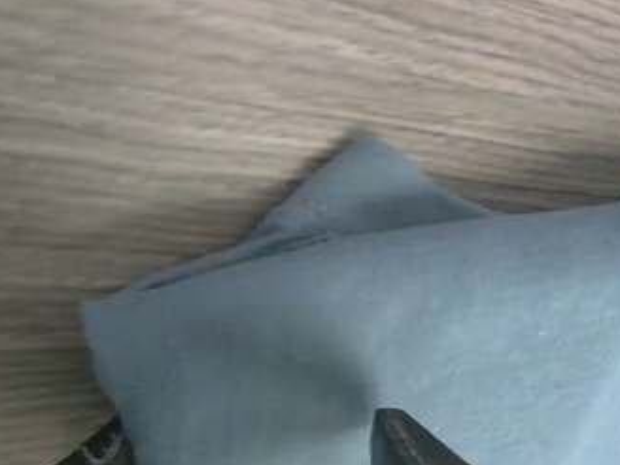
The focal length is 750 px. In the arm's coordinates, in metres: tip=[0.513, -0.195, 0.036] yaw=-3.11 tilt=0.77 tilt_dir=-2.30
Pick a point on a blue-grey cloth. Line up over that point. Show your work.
Blue-grey cloth: pixel (577, 348)
Spot straight below the gripper: (266, 414)
Offset right in the image ≈ 0.086 m
Offset up in the image ≈ -0.001 m
Image right, in the arm's axes = (cos(yaw), sin(yaw)) = (cos(-3.11), sin(-3.11)) = (-1.000, -0.032)
Image up, in the arm's axes = (-sin(yaw), cos(yaw)) = (0.032, -1.000)
Move = offset right × image right + offset up × image up = 0.086 × (-1.000, -0.032) + (-0.001) × (0.032, -1.000) = (-0.086, -0.002) m
Goal = tip + move = (0.513, -0.195) + (-0.086, -0.002) = (0.427, -0.197) m
Distance to move = √((-0.086)² + (-0.002)²) = 0.086 m
Lined up before the move (within 0.02 m)? 0.086 ≥ 0.02, so no
